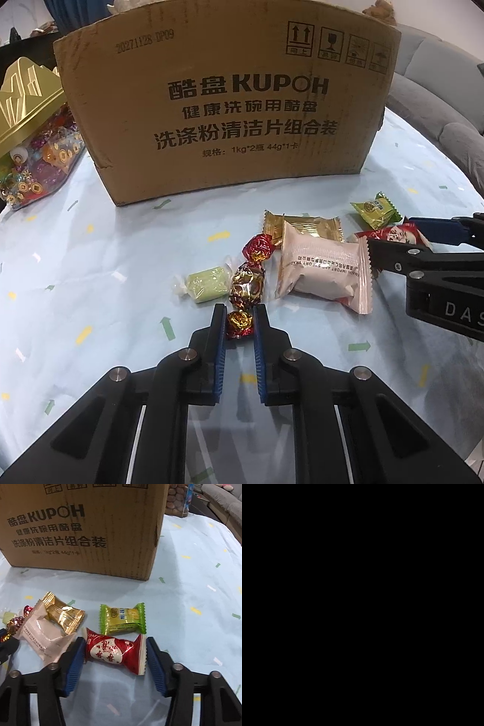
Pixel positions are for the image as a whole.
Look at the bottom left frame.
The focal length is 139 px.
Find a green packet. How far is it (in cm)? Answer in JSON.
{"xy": [122, 618], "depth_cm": 12.9}
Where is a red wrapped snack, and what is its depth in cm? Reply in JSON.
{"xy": [115, 650], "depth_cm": 10.6}
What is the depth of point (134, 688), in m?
0.11
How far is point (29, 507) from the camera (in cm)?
9.0
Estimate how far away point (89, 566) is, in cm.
15.8
